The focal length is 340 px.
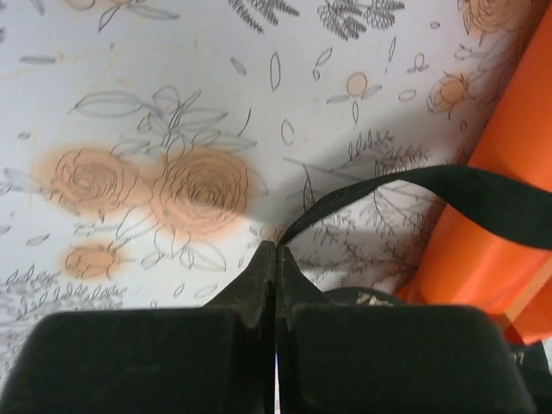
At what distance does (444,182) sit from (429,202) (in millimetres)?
34

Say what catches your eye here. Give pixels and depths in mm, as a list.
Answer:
- ribbon (448,183): 151 mm

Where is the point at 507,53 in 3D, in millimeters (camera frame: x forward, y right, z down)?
(148, 104, -68)

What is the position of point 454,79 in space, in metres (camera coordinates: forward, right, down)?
(0.147, 0.080, -0.056)

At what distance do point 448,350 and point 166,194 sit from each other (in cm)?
12.4

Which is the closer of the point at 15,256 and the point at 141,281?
the point at 15,256

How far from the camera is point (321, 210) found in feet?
0.53

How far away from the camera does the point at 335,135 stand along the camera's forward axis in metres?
0.15

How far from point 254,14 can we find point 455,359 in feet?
0.38

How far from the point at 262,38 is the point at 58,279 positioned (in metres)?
0.13

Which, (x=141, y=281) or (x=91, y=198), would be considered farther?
(x=141, y=281)

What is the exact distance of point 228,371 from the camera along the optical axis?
0.04 m

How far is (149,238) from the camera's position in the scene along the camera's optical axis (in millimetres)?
147

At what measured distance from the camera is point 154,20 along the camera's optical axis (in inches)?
4.13

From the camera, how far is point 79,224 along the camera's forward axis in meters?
0.14

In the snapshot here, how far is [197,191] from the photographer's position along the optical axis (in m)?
0.14

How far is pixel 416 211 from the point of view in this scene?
18.6cm
